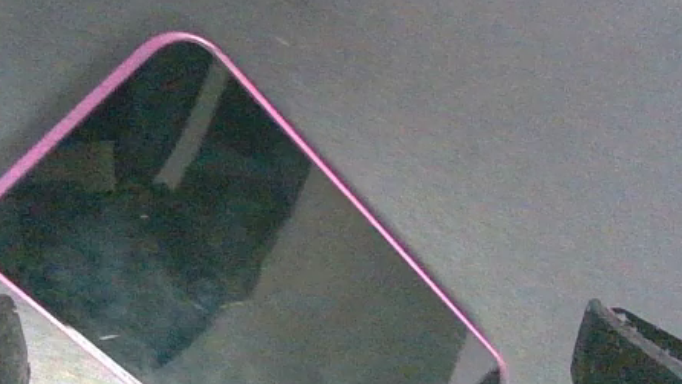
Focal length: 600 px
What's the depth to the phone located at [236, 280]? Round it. 15 cm
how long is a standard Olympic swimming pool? An Olympic swimming pool is 50 metres long.
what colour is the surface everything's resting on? The surface is grey.
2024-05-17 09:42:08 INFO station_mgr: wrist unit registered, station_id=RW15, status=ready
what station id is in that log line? RW15
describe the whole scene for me A flat, dark, glossy object with rounded corners and a pink edge, which looks like a phone, lies at an angle on a plain grey surface. Reflections show in its shiny face. Dark shapes that look like gripper fingertips poke in at the lower left and lower right, and the image is a bit grainy.
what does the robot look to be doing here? Possibly reaching for a flat item
